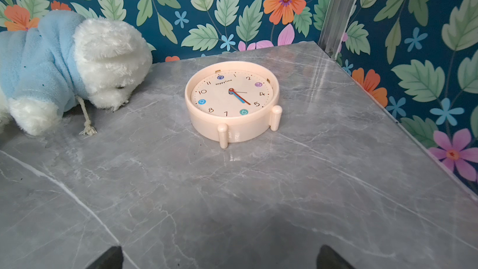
In reality, the beige clock is 12 cm wide.
